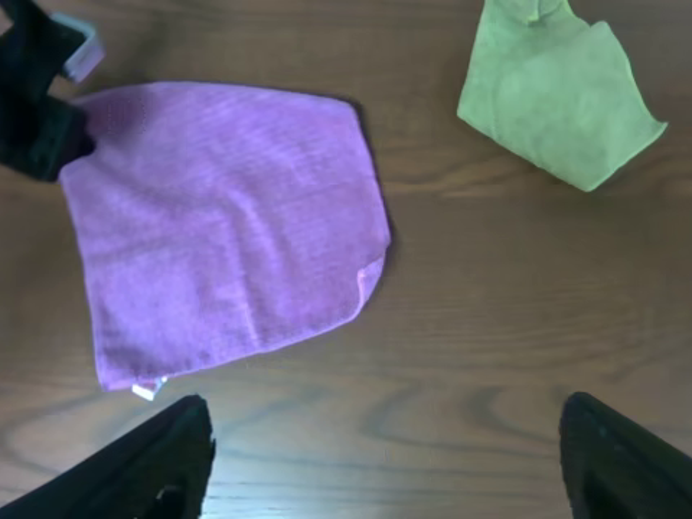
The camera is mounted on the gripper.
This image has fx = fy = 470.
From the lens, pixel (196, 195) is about 46.7 centimetres away.
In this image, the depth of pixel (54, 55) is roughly 38.1 centimetres.
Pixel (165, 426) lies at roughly 8.0 centimetres from the camera.
